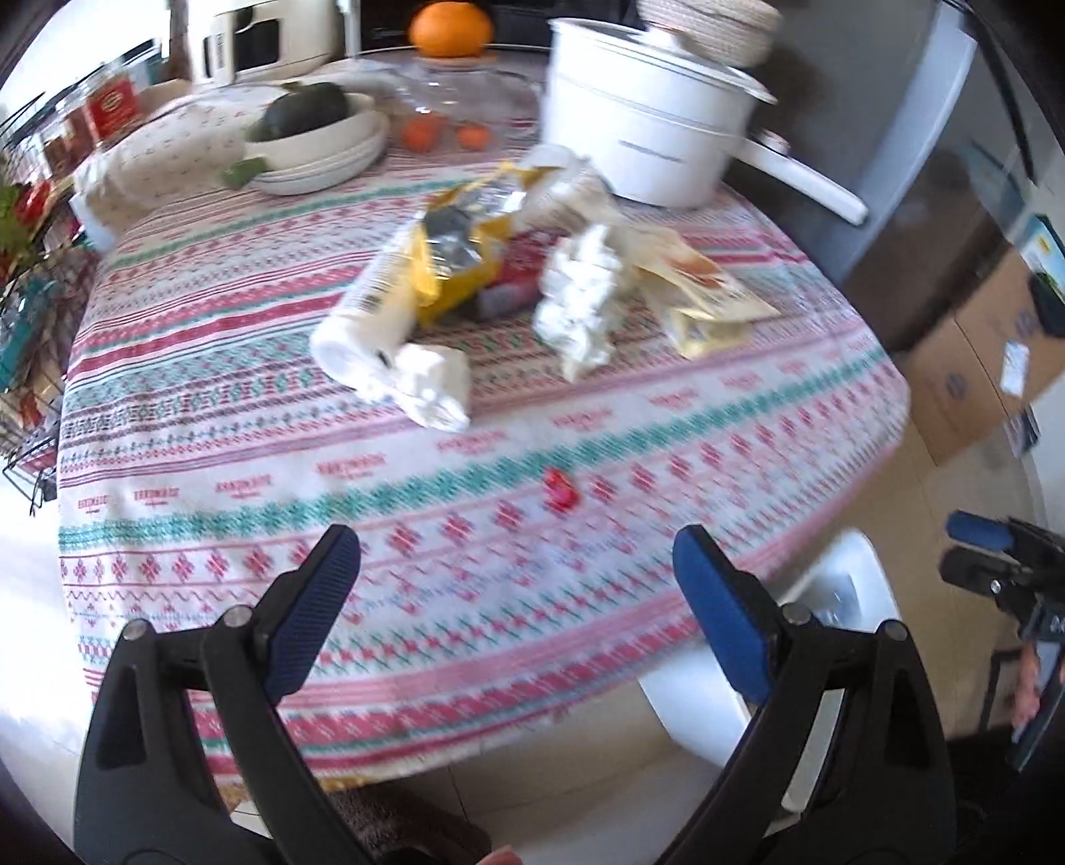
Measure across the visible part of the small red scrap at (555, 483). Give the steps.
Actual size ≈ 2.7 cm
Edge pixels: (548, 469), (568, 510)
Apparent size = √((568 - 548)² + (510 - 469)²) = 46 px
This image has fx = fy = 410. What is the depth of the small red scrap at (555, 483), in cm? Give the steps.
Depth = focal length · actual size / apparent size = 410 · 2.7 / 46 = 24.1 cm
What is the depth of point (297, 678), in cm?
6.7
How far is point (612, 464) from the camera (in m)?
0.24
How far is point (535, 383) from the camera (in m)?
0.27
